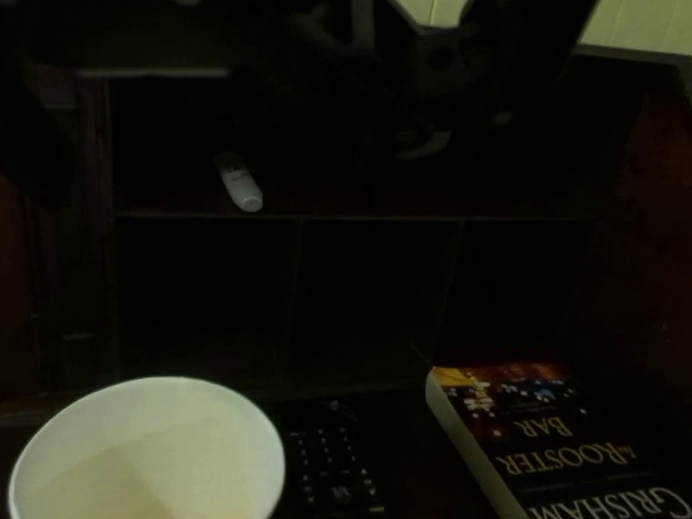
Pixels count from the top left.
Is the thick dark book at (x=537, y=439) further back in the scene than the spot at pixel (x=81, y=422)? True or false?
true
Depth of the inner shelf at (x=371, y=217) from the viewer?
It's 36.4cm away.
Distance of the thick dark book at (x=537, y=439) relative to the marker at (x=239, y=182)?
Roughly 25.3cm.
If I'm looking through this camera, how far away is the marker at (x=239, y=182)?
The marker at (x=239, y=182) sits about 34.2cm away.
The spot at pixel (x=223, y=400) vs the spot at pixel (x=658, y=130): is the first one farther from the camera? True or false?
false
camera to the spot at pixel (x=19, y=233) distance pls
Approximately 28.7cm.
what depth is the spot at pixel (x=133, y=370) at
Somewhere near 36.0cm.
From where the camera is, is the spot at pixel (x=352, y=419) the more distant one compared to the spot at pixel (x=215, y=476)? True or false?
true
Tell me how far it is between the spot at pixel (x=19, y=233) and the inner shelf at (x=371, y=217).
My estimate is 21.6cm.
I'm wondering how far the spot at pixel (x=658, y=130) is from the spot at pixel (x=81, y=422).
My estimate is 39.9cm.
